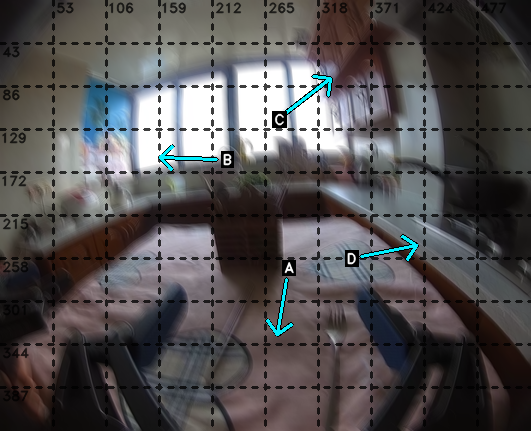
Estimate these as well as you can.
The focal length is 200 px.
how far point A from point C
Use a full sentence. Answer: A straight line from point A to point C would be 1700 millimetres long.
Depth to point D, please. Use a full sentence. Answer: From the viewpoint of this photo, point D is 385 millimetres away.
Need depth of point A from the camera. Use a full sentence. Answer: Point A lies at roughly 256 millimetres from the camera.
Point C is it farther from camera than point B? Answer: no
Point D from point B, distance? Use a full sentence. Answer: The Euclidean distance from point D to point B measures 2583 millimetres.
